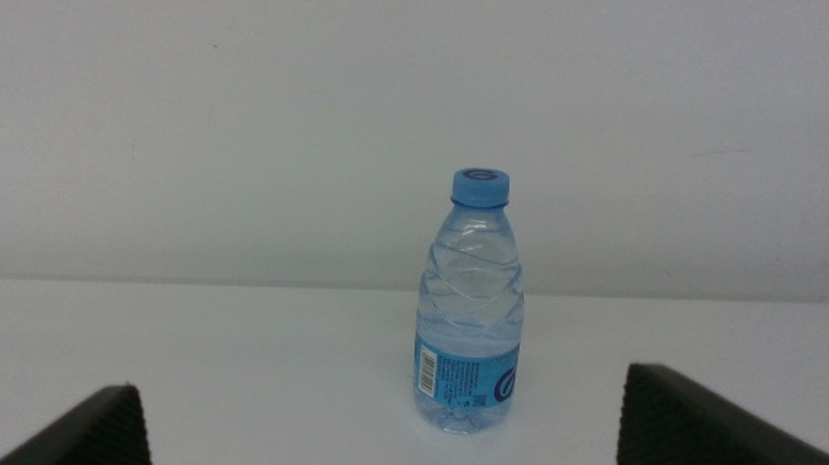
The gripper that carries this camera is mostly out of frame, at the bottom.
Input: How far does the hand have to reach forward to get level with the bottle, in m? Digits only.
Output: 0.239
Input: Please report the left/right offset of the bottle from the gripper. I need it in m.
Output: right 0.055
